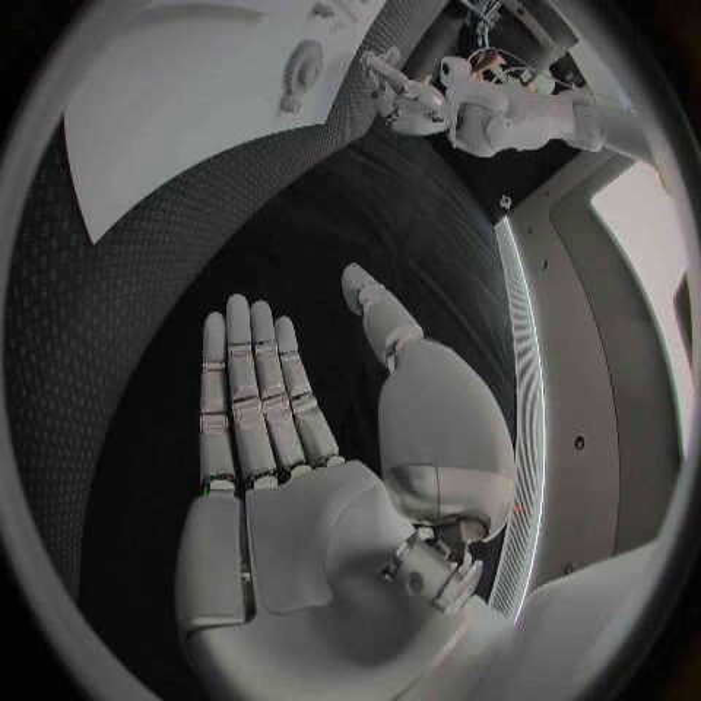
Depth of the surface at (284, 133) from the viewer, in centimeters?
Roughly 21.3 cm.
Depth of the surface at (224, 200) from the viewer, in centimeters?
Roughly 19.4 cm.
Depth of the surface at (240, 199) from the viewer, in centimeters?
Roughly 22.5 cm.
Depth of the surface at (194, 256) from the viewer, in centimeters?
Roughly 19.8 cm.
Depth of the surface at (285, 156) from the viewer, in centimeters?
Roughly 26.2 cm.
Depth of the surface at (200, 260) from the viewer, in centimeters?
Roughly 21.6 cm.
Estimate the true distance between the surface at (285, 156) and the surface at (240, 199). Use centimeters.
Looks like 10.8 cm.
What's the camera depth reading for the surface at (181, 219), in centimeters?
Roughly 14.4 cm from the viewpoint.
